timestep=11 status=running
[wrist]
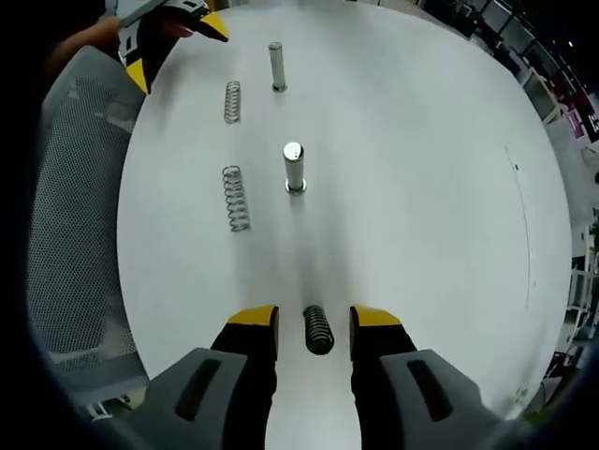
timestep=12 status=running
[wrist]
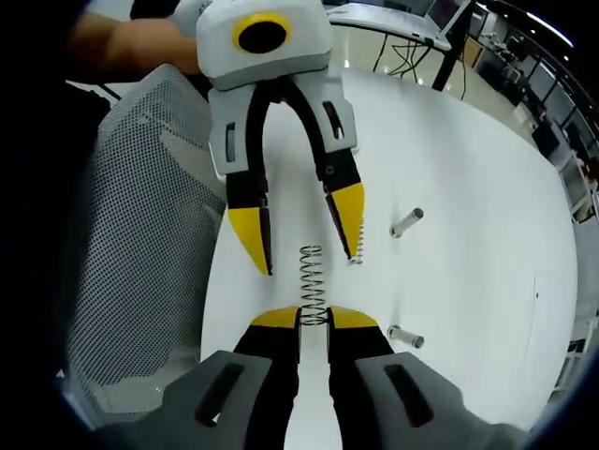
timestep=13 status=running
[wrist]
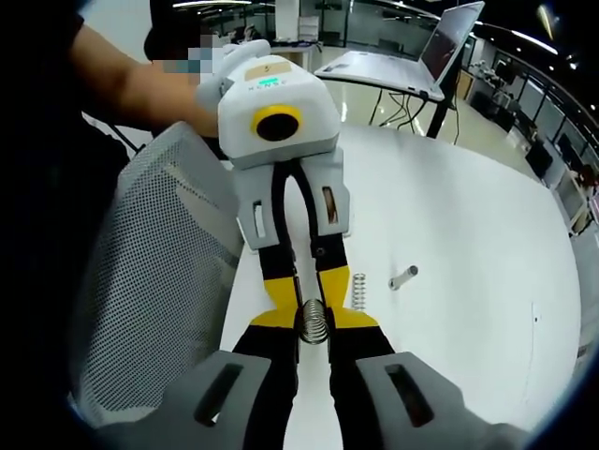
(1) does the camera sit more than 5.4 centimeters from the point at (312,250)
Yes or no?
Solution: yes
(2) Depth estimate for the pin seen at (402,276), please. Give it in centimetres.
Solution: The pin seen at (402,276) sits about 19.5 centimeters away.
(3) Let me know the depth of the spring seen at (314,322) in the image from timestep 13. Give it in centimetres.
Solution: Maybe 11.0 centimeters.
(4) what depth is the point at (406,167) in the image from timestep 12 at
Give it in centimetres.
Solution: About 24.7 centimeters from the camera.
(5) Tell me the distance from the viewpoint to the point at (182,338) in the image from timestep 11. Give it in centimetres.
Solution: About 13.2 centimeters from the camera.
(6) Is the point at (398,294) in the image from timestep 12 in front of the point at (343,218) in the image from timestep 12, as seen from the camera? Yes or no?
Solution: no
